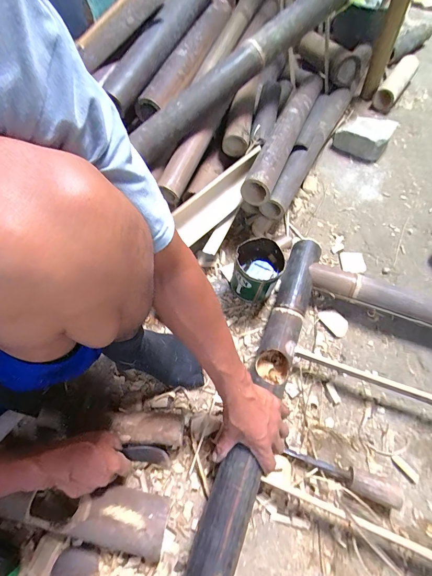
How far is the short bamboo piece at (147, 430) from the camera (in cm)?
53.1
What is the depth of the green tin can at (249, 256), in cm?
64.2
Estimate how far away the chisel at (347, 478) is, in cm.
50.4
